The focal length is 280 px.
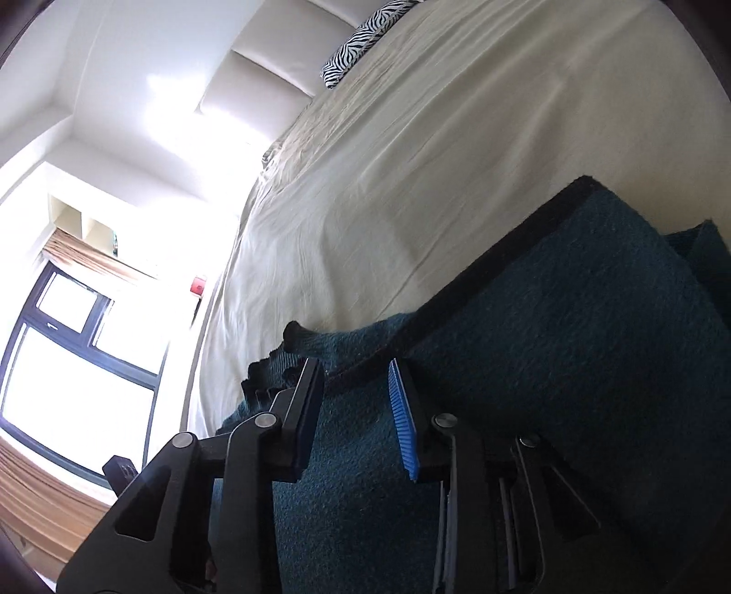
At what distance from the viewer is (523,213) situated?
0.120 meters

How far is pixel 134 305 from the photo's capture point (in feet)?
6.894

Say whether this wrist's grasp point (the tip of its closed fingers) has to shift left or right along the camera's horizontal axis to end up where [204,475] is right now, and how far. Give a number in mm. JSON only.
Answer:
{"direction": "left", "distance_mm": 44}

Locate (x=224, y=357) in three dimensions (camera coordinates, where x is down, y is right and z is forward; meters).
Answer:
(0.109, -0.250, 0.466)

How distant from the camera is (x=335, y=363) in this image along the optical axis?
168 millimetres

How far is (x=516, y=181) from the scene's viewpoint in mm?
129

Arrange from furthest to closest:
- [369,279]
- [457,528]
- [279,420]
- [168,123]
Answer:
[168,123]
[369,279]
[279,420]
[457,528]

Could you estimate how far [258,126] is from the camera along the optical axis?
1519mm

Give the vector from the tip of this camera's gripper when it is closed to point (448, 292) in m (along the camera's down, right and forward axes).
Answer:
(-0.039, 0.038, -0.007)

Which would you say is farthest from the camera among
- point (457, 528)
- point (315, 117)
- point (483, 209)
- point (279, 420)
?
point (315, 117)

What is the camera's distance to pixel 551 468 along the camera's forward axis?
5.4 centimetres

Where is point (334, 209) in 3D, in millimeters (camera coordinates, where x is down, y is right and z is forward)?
(-96, -29, 295)

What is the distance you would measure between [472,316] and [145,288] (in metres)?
2.926

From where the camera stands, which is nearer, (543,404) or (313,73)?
(543,404)

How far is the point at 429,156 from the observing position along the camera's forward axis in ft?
0.648

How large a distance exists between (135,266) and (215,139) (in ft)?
5.054

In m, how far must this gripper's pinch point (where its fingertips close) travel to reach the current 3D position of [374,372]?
0.014

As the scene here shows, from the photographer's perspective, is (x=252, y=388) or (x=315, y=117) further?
(x=315, y=117)

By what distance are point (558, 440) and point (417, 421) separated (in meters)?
0.050

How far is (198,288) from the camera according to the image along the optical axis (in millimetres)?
2399

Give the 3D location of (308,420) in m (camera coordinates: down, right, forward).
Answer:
(0.039, -0.017, 0.084)

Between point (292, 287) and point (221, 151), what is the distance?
2.024m

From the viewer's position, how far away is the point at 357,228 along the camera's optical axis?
0.244 m

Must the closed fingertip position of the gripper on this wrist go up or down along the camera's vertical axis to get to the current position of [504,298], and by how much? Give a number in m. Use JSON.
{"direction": "up", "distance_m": 0.036}

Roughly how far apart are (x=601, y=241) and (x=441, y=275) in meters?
0.090

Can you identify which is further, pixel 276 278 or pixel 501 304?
pixel 276 278

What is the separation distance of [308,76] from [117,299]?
2.522m
